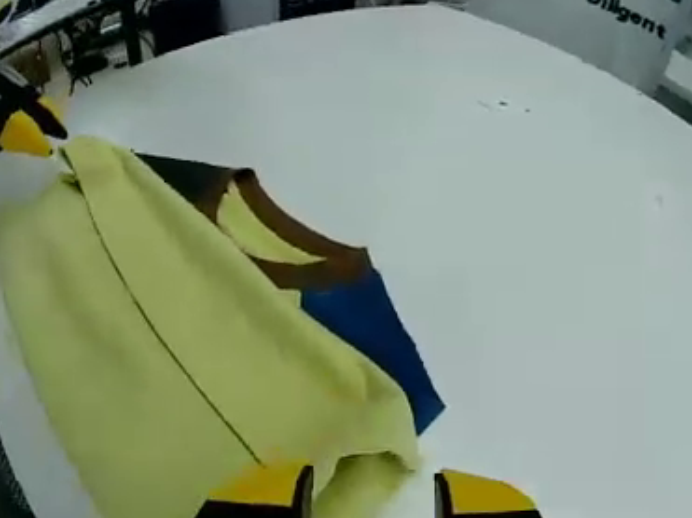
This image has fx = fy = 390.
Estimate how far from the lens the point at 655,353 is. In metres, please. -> I'd estimate 0.211 metres.
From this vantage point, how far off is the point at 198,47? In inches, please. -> Looks like 21.8 inches.
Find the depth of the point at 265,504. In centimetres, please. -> It's roughly 8.1 centimetres from the lens.
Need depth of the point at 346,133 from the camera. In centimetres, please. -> It's roughly 35.8 centimetres from the lens.
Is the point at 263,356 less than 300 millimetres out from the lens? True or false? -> True
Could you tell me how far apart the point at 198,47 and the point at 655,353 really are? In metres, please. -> roughly 0.713 metres
